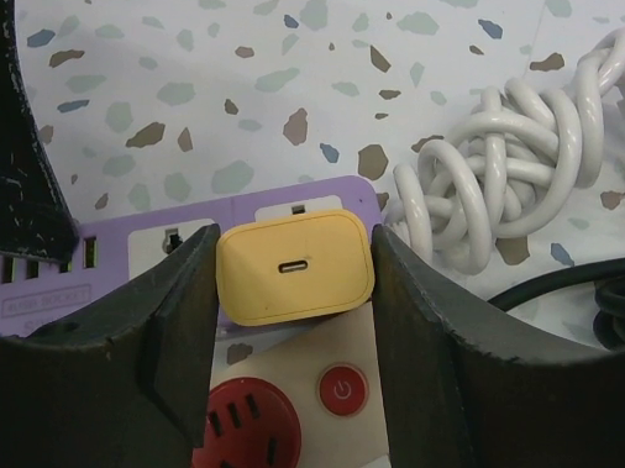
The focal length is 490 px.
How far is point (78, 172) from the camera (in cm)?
23.3
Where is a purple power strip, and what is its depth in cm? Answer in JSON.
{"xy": [46, 294], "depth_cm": 17.8}
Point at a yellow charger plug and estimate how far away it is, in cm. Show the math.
Pixel: (293, 267)
Opposite edges: (285, 217), (301, 317)
Apparent size = √((301 − 285)² + (317 − 217)²) = 101 px
Real size ≈ 2.8 cm
Depth = focal length × real size / apparent size = 490 × 2.8 / 101 = 13.6 cm
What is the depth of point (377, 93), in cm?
24.6
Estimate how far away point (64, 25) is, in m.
0.27
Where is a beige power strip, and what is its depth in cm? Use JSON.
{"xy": [322, 366], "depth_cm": 16.5}
